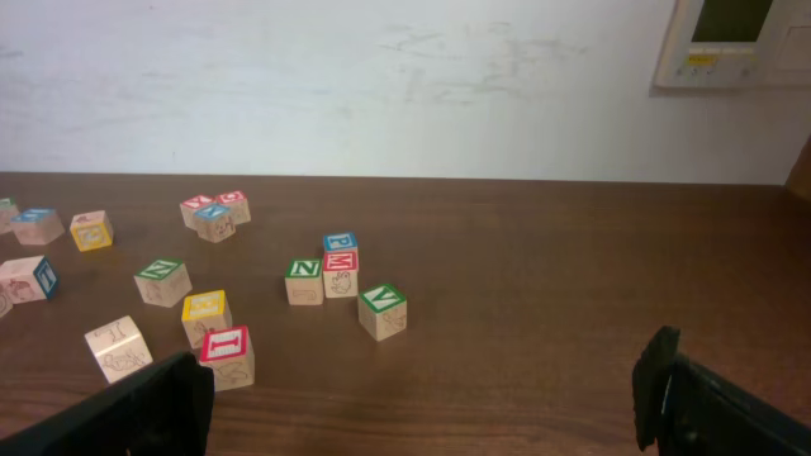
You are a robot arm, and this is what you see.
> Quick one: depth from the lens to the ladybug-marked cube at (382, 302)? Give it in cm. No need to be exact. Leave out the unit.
33
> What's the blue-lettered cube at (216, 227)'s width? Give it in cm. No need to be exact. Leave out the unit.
4
